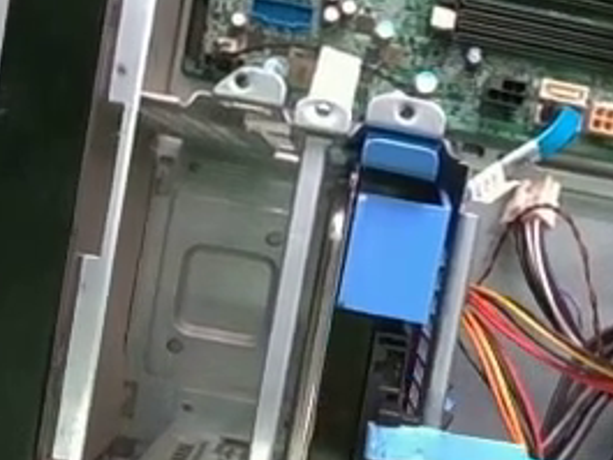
The disk at column 348, row 414 appears at a camera distance of 8 inches.
The camera's distance to pixel column 126, row 98 comes out to 8 inches.
Between pixel column 378, row 290 and pixel column 290, row 176, the one closer to the camera is pixel column 378, row 290.
In camera coordinates, pixel column 567, row 262 has a depth of 14 inches.
Taking depth into account, pixel column 290, row 176 and the disk at column 348, row 414 are 6 inches apart.
